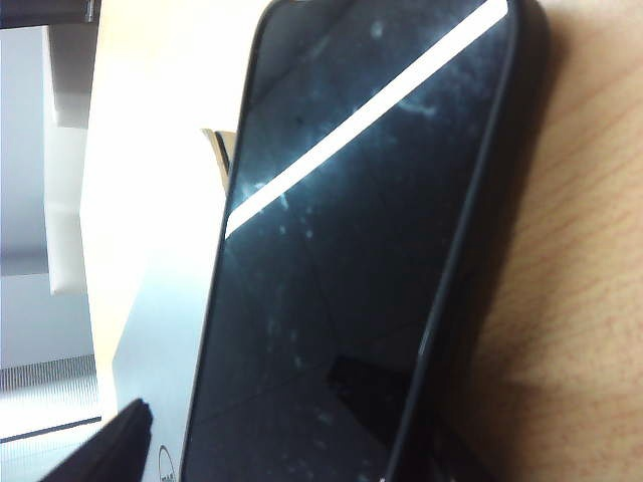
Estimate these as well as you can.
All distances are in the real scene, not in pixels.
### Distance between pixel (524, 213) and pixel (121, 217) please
Approx. 434 millimeters.

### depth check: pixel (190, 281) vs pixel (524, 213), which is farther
Pixel (190, 281).

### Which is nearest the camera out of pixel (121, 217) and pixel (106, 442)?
Pixel (106, 442).

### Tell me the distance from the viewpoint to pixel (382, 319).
Approx. 90 millimeters.

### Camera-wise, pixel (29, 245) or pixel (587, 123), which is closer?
Pixel (587, 123).

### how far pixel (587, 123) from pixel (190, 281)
Approx. 161 millimeters.

